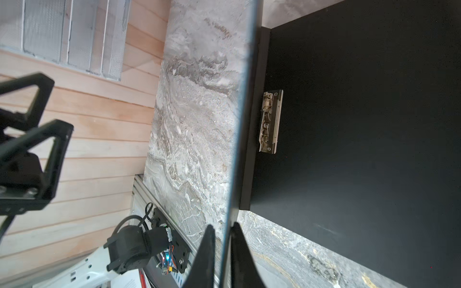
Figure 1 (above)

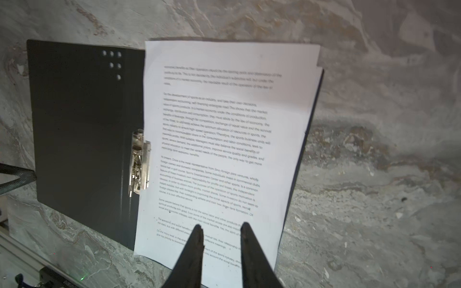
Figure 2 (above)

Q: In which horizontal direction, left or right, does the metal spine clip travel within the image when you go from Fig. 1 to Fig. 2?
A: left
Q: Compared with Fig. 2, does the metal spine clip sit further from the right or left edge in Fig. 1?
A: left
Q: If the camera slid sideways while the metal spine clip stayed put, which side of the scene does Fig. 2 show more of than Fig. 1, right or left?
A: right
